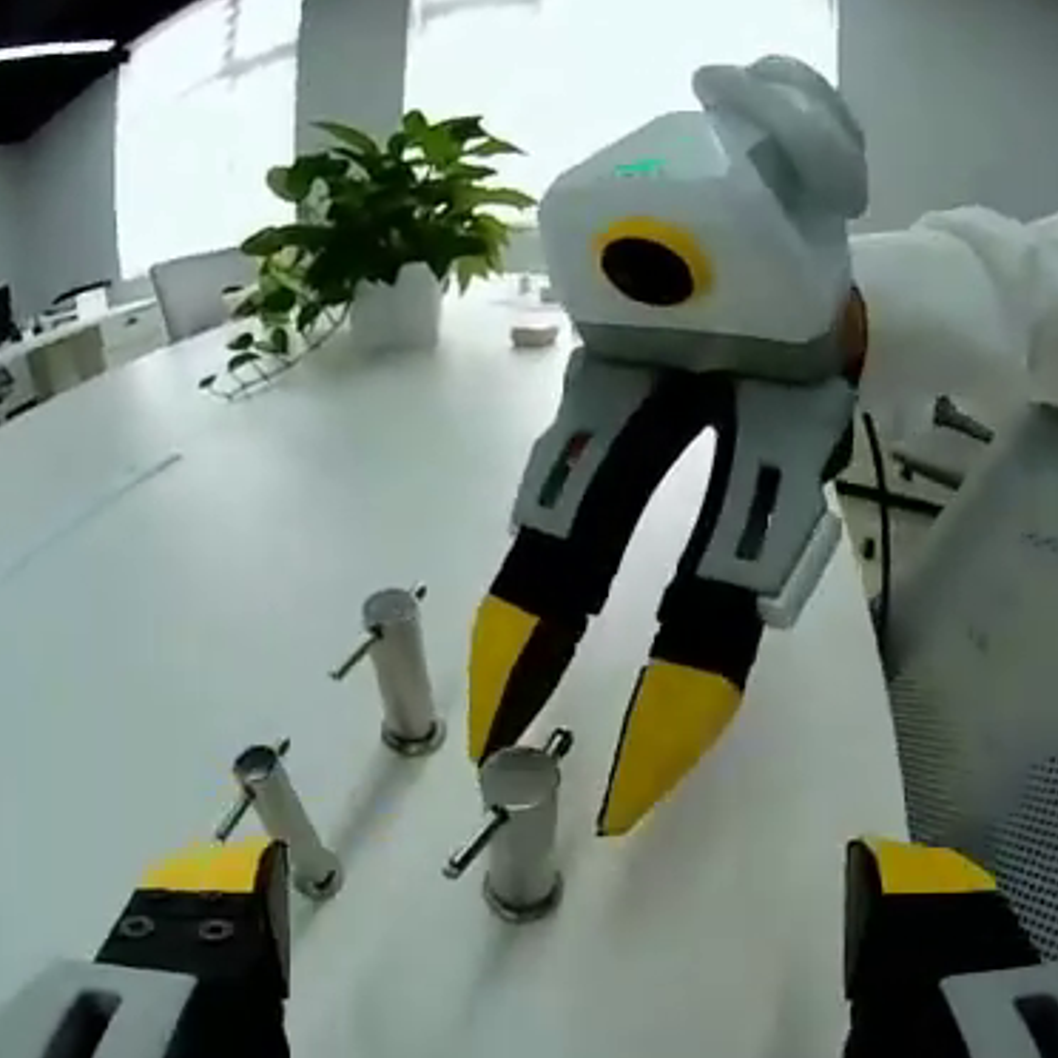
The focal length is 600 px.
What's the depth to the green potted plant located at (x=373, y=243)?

66.8 cm

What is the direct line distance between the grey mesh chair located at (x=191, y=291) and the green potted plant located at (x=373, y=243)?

104.9 cm

